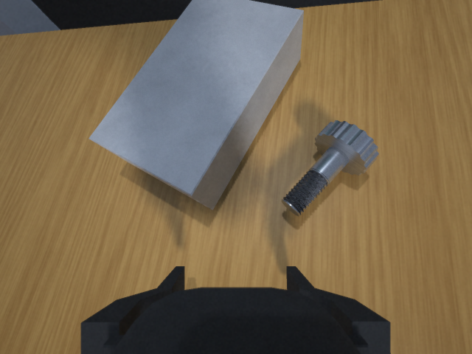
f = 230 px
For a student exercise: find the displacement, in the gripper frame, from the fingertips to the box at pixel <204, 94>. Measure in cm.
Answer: Left: 2.1cm / up: 12.0cm / forward: 1.3cm.
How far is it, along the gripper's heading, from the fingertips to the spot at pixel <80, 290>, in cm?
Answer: 3.5cm.
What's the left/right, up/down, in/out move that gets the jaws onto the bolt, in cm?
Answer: Right: 6.4cm / up: 7.6cm / back: 0.0cm.
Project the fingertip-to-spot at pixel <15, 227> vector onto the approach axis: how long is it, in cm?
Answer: 6.6cm.
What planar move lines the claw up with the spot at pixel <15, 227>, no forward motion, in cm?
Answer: Left: 20.2cm / up: 1.8cm.
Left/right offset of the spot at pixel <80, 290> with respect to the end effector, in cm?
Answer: Left: 12.1cm.
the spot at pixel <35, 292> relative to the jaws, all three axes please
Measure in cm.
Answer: Left: 16.1cm / down: 2.9cm / forward: 4.2cm.
